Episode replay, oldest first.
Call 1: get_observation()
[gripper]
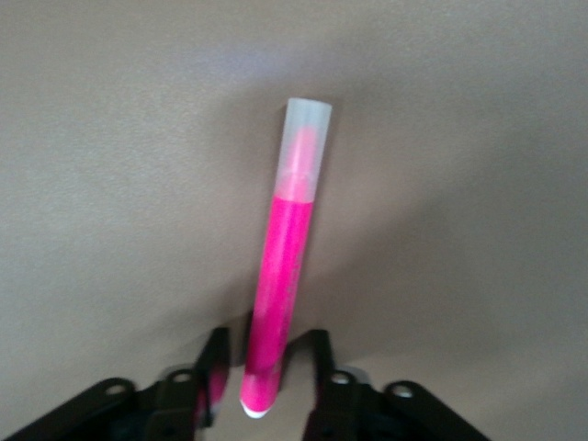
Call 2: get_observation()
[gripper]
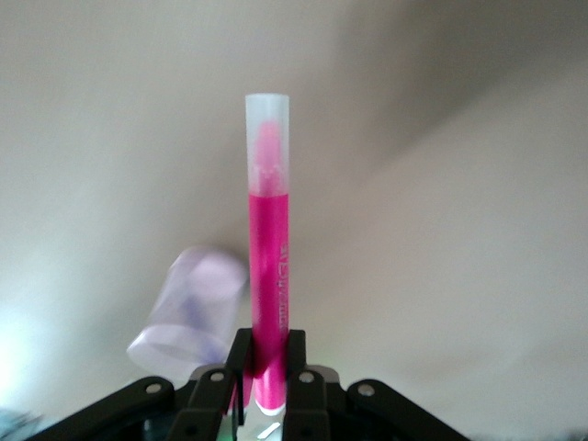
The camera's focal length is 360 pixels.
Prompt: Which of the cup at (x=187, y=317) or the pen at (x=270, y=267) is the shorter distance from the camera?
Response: pen

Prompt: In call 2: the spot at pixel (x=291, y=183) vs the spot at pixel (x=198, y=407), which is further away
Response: spot at pixel (x=291, y=183)

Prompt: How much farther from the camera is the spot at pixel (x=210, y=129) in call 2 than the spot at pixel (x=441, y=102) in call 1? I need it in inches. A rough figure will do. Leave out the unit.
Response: 5

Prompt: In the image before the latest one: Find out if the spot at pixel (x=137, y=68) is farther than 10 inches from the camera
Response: No.

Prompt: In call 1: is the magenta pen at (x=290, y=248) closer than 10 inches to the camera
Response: Yes.

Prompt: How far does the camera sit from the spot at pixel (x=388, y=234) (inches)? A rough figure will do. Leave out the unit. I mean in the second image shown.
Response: 13

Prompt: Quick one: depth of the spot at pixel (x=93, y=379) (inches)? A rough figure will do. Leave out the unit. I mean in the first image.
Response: 6

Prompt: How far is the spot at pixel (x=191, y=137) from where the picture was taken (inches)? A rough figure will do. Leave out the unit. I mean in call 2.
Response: 11

